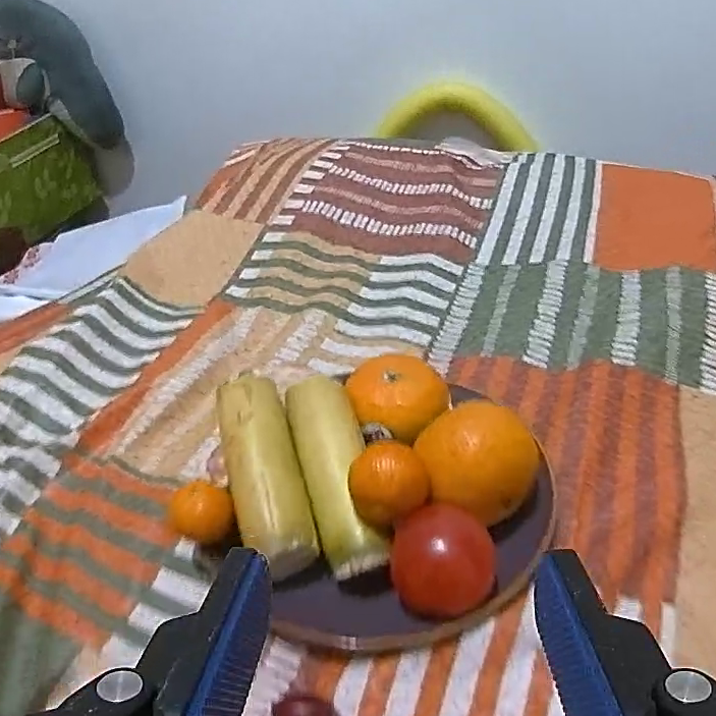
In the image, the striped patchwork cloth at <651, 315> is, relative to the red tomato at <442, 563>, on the right.
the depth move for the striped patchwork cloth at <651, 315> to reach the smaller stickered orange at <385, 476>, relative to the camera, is closer
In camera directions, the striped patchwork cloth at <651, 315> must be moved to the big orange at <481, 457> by 14.7 cm left, 9.3 cm down and 14.3 cm back.
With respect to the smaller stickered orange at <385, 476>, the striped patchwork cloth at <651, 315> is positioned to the right in the frame.
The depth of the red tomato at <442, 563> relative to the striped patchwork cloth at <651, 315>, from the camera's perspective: closer.
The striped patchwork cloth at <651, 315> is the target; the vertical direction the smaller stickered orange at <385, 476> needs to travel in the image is up.
